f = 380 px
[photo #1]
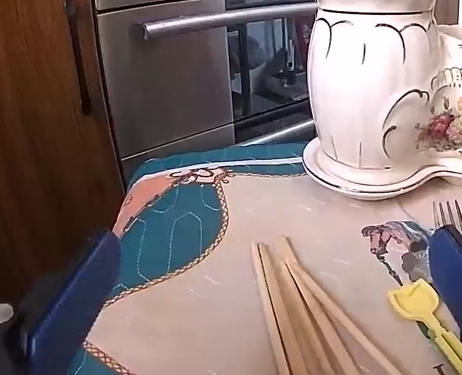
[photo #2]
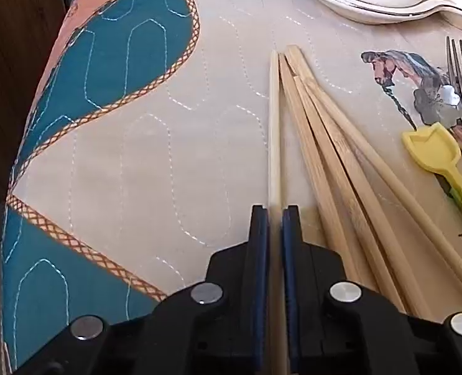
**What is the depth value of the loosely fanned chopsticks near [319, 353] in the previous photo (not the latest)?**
roughly 6.6 inches

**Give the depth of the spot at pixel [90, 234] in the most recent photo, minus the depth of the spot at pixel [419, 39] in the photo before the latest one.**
-2.6 inches

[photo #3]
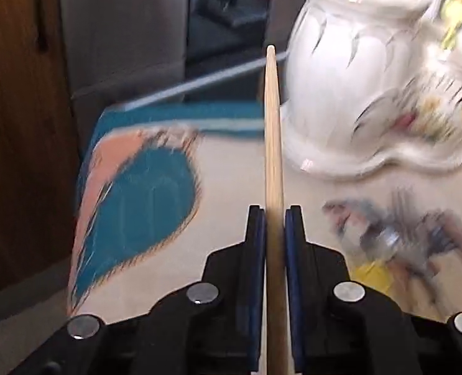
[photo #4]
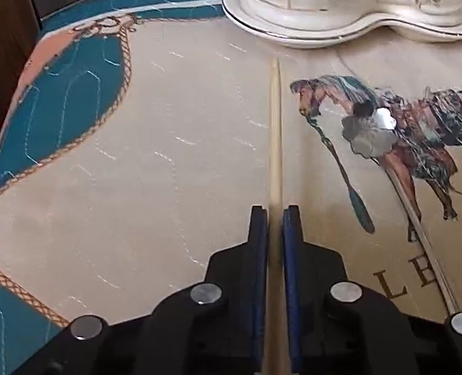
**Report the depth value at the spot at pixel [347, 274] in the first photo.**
roughly 8.3 inches

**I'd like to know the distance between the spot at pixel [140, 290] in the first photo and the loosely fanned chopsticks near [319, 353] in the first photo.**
roughly 4.0 inches

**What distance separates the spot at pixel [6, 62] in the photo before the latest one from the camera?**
roughly 15.8 inches

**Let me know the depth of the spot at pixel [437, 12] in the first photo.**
roughly 33.7 inches

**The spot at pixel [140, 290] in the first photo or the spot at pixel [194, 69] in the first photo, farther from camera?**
the spot at pixel [194, 69] in the first photo

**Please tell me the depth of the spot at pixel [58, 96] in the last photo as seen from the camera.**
roughly 7.7 inches

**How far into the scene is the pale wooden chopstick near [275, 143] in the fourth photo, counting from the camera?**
roughly 6.7 inches

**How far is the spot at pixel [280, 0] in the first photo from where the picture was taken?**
roughly 22.8 inches

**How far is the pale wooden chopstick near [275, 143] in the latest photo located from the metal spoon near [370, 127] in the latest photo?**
roughly 1.8 inches

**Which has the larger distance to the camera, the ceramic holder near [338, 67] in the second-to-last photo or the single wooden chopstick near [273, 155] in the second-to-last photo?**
the ceramic holder

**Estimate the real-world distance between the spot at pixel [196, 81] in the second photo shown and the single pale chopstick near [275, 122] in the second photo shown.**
roughly 1.7 inches

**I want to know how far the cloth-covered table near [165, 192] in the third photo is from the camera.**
roughly 10.6 inches

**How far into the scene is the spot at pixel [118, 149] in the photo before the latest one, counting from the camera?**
roughly 11.8 inches

